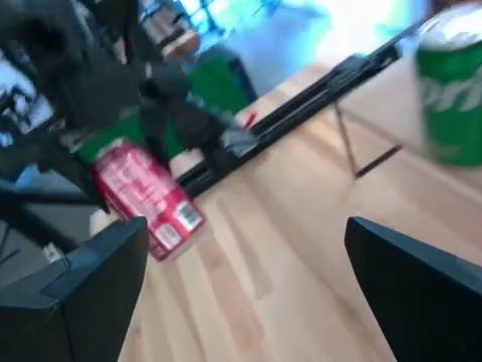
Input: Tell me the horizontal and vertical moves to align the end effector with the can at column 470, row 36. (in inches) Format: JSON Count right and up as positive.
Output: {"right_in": 6, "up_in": 3}
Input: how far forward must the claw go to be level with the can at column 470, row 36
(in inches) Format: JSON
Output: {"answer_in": 5}
